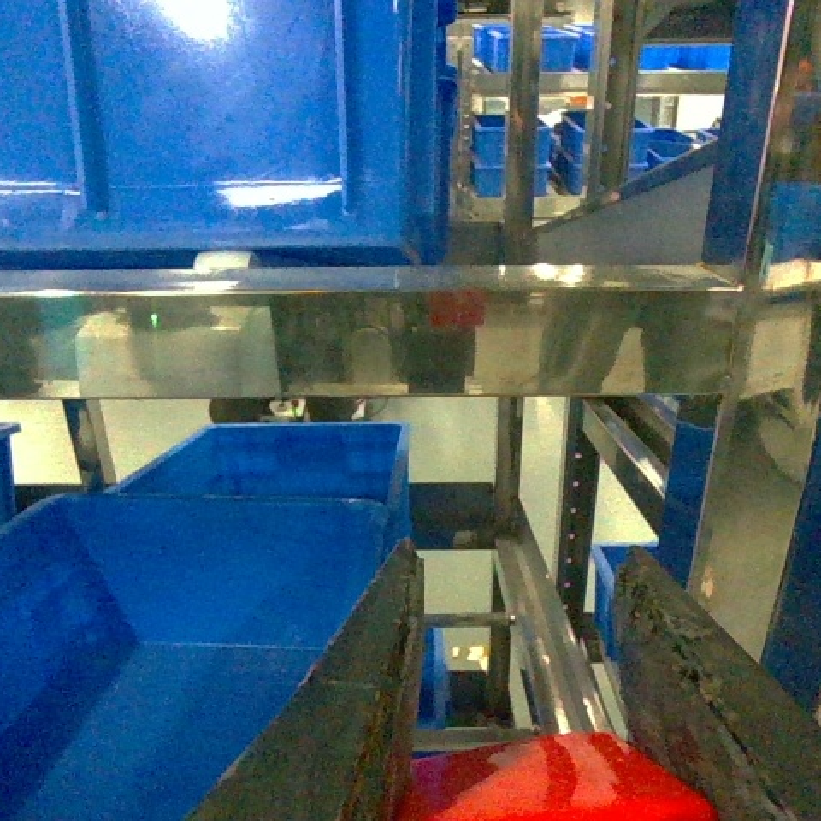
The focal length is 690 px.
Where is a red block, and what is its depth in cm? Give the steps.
Position in the image: (555, 779)
Edges: (411, 776), (674, 776)
Size in pixels = 674 - 411 = 263 px
Actual size ≈ 2.9 cm
Distance from the camera = focal length * actual size / size in pixels = 690 * 2.9 / 263 = 7.6 cm
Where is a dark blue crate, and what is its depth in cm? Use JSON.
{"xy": [93, 650], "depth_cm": 67.8}
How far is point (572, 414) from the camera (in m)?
0.934
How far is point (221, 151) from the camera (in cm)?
26.8
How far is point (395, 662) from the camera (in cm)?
7.6
